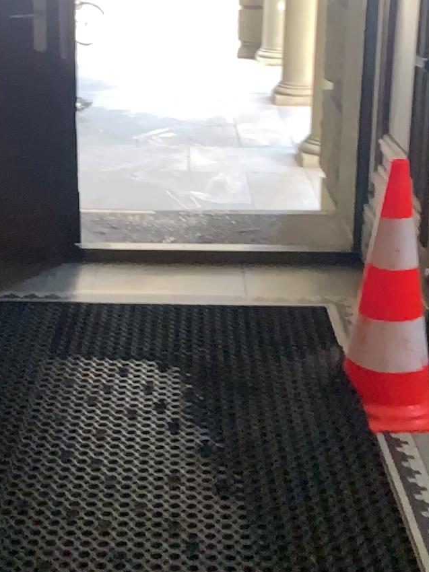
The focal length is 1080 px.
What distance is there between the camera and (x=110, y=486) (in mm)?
2816

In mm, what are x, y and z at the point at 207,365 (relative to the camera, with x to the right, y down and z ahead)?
(-26, 254, 3540)

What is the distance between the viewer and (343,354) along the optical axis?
3.40m

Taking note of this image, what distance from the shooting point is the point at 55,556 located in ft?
8.26

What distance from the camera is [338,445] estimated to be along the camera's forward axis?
120 inches

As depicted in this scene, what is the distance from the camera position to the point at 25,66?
4.20m

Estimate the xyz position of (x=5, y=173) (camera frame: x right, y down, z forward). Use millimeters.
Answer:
(-856, -459, 4338)

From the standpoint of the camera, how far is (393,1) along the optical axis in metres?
3.79

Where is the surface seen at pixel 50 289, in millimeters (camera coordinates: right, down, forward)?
(-632, 13, 4138)

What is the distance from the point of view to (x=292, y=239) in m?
4.60

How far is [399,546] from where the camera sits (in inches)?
102

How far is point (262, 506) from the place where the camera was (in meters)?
2.75
